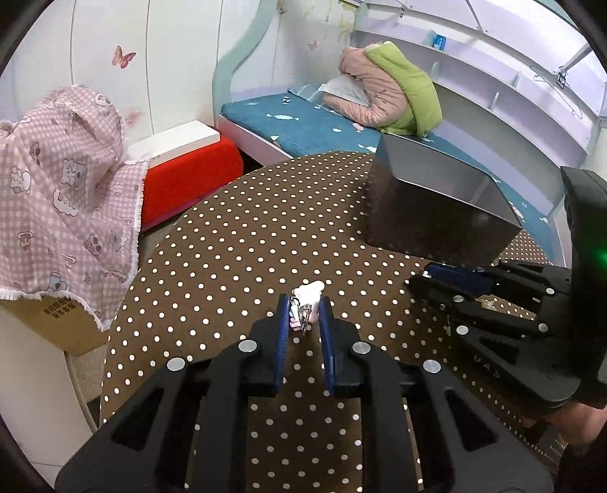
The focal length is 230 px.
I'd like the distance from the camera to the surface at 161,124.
0.965 meters
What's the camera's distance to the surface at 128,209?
0.736 meters
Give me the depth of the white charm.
0.129 meters
